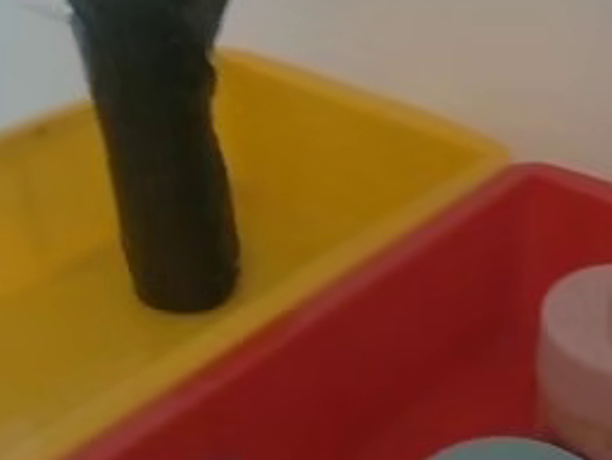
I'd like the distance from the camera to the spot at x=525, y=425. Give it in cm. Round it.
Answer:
Approximately 33 cm
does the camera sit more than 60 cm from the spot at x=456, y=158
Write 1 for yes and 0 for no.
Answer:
0
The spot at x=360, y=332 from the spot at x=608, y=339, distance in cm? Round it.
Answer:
Approximately 8 cm
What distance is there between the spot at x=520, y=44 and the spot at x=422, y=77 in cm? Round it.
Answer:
Approximately 7 cm
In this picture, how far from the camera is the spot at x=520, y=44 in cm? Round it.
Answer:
Approximately 43 cm
